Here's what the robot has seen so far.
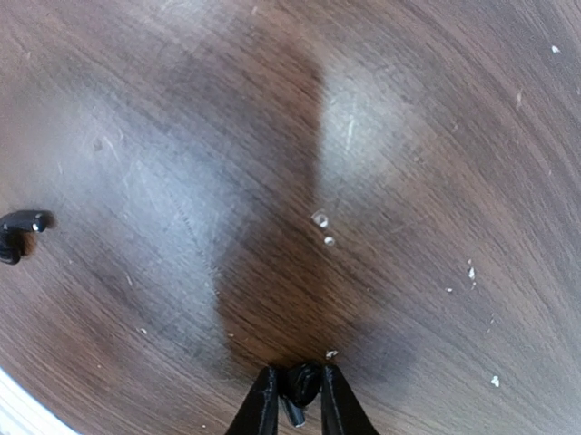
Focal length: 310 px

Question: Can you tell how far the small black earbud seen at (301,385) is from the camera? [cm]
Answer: 8.9 centimetres, roughly.

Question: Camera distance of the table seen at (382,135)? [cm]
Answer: Around 7.1 centimetres.

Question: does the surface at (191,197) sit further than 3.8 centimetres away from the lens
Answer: yes

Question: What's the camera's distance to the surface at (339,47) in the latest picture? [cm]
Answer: 6.5 centimetres, roughly.

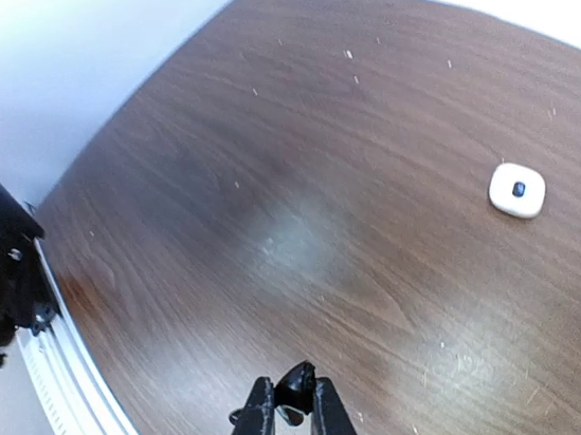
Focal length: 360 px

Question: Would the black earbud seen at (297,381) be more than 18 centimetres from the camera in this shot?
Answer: no

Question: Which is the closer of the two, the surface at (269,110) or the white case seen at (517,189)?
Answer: the white case seen at (517,189)

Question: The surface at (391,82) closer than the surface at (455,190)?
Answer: no

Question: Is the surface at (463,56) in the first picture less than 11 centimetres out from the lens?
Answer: yes

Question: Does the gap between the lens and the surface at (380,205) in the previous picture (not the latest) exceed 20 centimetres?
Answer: no

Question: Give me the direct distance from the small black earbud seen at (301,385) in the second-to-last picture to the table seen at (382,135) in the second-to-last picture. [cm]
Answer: It's about 7.9 centimetres.

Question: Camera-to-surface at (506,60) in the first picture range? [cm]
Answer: It's about 6.3 centimetres away.

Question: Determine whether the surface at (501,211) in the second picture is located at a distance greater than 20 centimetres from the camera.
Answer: yes

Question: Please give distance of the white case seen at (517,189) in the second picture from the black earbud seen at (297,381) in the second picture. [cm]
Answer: It comes to 28.4 centimetres.

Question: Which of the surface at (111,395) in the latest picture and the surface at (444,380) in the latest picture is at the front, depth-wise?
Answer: The surface at (444,380) in the latest picture is closest.

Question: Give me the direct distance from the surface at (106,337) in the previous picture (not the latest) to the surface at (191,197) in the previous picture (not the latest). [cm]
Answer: Approximately 6.5 centimetres.

